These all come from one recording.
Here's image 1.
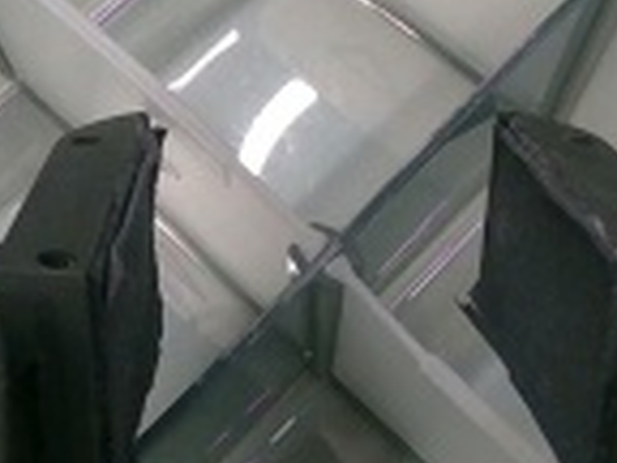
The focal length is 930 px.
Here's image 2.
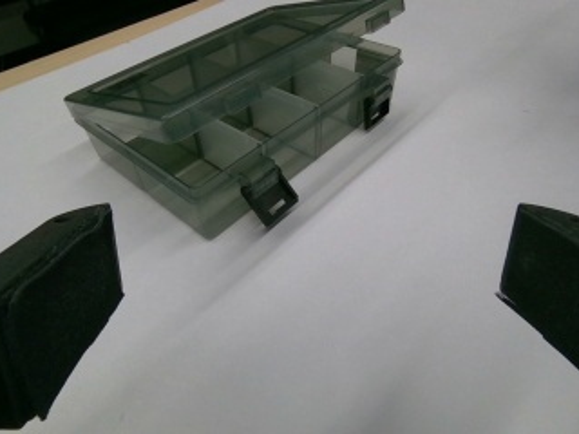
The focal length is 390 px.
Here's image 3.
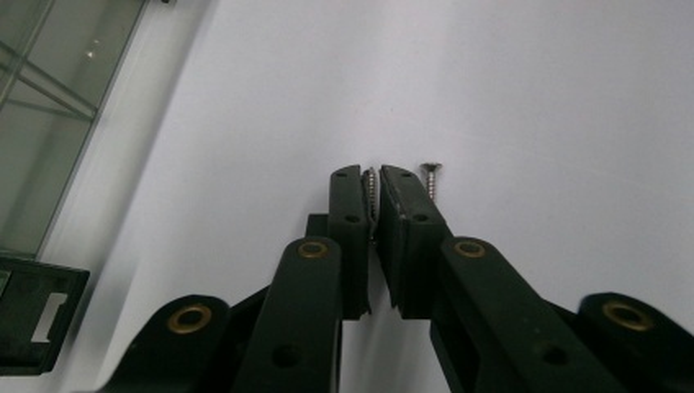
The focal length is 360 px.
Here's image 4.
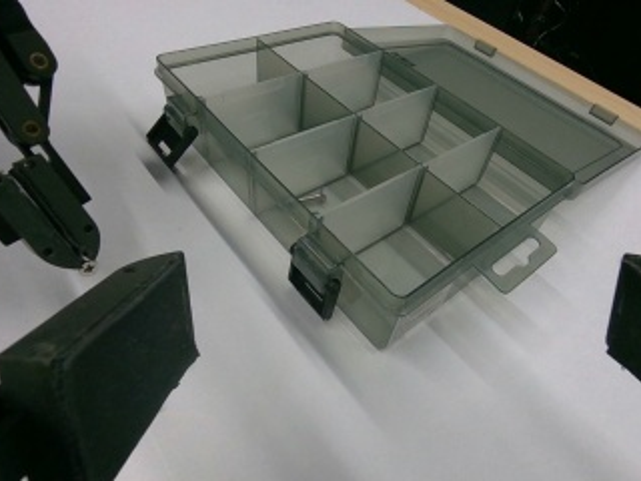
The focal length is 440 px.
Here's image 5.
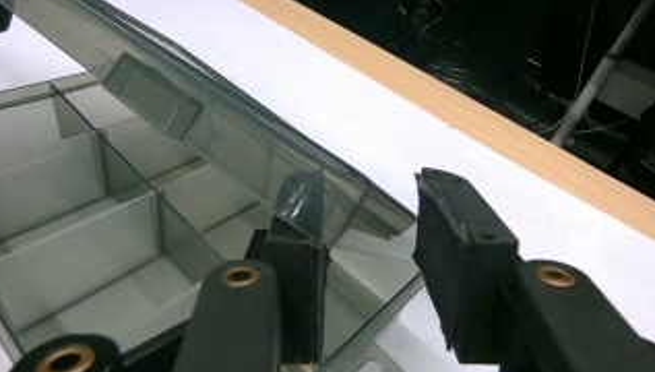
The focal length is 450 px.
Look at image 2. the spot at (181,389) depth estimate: 6.5 inches.
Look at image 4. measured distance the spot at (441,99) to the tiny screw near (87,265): 8.0 inches.
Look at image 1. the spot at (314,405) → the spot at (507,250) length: 1.8 inches.
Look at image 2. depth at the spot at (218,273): 8.1 inches.
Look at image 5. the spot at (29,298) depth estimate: 6.5 inches.
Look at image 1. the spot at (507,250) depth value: 3.4 inches.
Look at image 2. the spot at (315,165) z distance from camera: 10.4 inches.
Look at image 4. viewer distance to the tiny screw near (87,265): 6.6 inches.
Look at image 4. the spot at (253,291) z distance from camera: 7.8 inches.
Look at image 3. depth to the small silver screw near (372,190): 4.0 inches.
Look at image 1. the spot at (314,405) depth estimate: 4.8 inches.
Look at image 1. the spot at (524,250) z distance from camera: 3.3 inches.
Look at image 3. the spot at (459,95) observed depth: 4.8 inches.
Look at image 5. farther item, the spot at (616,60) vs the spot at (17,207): The spot at (616,60).
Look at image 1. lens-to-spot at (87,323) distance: 2.5 inches.
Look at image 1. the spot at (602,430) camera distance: 2.8 inches.
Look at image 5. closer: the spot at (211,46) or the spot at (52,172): The spot at (52,172).
